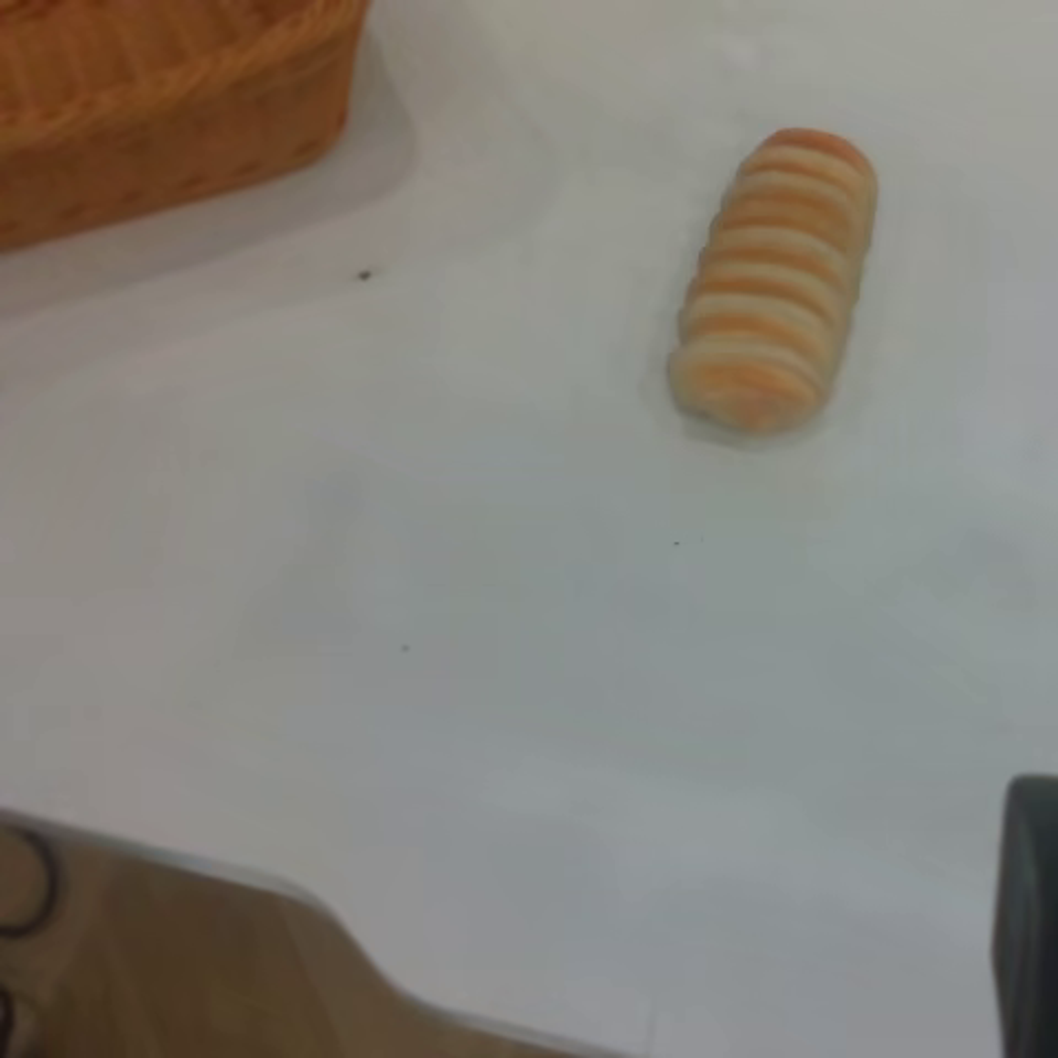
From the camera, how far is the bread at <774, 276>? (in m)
0.506 meters
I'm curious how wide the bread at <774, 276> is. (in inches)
2.4 inches
